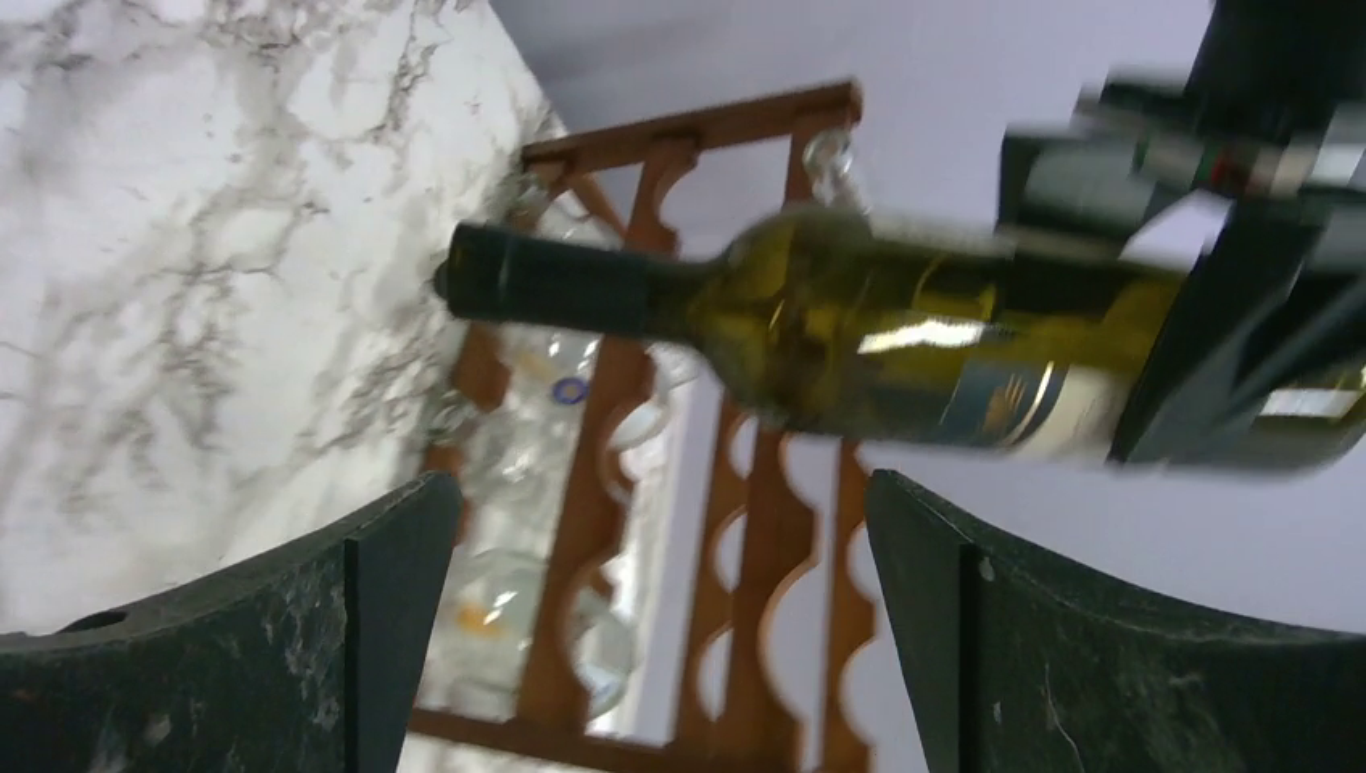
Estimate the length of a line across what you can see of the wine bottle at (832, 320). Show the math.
Actual size ≈ 20.1 cm
Edges: (437, 274), (1146, 358)
Size in the image = √((1146 - 437)² + (358 - 274)²) = 714 px
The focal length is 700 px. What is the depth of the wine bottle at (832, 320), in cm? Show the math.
Depth = focal length · actual size / size in the image = 700 · 20.1 / 714 = 19.7 cm
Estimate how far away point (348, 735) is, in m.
0.10
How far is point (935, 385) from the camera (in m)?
0.20
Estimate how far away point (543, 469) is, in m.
0.57
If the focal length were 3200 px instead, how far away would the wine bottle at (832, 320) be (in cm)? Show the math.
Depth = focal length · actual size / size in the image = 3200 · 20.1 / 714 = 90.1 cm
